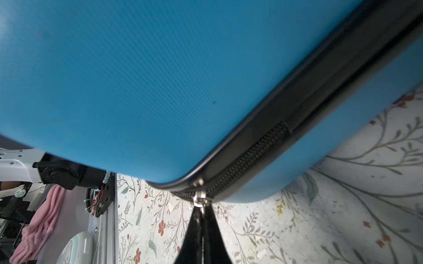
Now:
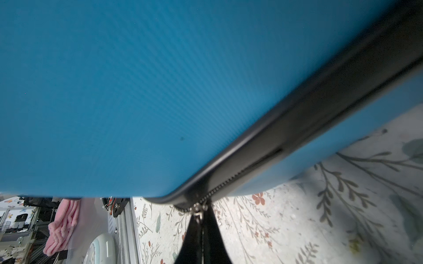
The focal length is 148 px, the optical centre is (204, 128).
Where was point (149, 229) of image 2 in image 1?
[129, 223]
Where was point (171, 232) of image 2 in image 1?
[149, 222]
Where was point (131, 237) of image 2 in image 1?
[111, 234]
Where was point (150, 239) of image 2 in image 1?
[129, 232]
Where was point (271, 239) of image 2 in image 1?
[228, 214]
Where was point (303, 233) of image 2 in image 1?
[249, 206]
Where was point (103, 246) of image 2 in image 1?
[82, 242]
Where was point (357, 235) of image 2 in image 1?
[282, 202]
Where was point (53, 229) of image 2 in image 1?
[27, 234]
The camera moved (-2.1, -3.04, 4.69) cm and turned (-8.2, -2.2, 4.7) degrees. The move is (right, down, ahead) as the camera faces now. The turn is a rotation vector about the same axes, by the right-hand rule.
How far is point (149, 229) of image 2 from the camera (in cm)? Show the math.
Same point in image 1: (129, 223)
Lens distortion: small, but non-square pixels can throw off triangulation
Depth by eye ≈ 26.7 cm
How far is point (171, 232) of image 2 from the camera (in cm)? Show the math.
Same point in image 1: (149, 222)
Lens distortion: small, but non-square pixels can throw off triangulation
Depth by eye ≈ 22.8 cm
